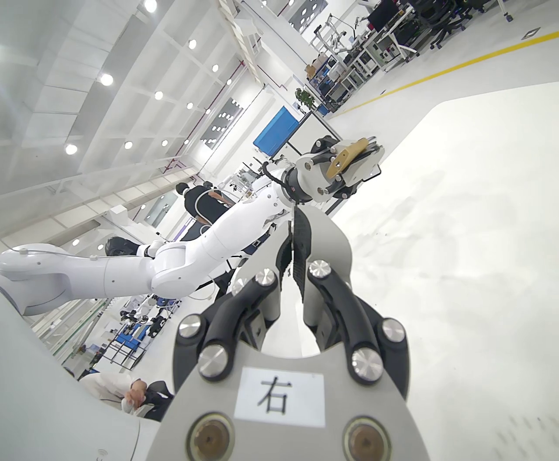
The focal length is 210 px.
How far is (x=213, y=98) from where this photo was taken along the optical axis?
571.0 cm

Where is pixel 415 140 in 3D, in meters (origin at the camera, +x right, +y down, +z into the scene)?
(0.300, -0.186, 0.488)

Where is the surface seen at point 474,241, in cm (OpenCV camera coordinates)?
(22.3, 2.5, 24.6)

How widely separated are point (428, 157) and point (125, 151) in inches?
221.69

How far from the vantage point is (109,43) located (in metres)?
2.553

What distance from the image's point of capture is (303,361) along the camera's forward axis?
59 millimetres

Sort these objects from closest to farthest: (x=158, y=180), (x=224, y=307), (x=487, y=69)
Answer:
1. (x=224, y=307)
2. (x=487, y=69)
3. (x=158, y=180)

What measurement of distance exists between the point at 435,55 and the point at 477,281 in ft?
13.219

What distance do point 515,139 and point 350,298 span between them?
0.380 meters

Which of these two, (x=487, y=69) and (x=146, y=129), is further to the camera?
(x=146, y=129)

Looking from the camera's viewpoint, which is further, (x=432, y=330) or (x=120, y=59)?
(x=120, y=59)

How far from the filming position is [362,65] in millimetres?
4449

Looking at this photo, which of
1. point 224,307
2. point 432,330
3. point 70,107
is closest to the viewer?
point 224,307

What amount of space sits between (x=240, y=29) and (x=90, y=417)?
5307 millimetres

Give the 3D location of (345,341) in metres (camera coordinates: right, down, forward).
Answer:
(0.019, 0.038, 0.065)

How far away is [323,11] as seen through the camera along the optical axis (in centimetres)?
497.1

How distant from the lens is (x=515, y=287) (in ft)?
0.612

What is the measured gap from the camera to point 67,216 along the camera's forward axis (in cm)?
366.0

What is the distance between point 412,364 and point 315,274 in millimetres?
228

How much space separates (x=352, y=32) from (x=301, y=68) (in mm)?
1420

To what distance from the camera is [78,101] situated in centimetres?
273.4

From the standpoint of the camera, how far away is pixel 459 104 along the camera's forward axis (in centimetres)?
43.1

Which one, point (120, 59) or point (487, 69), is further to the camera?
point (120, 59)
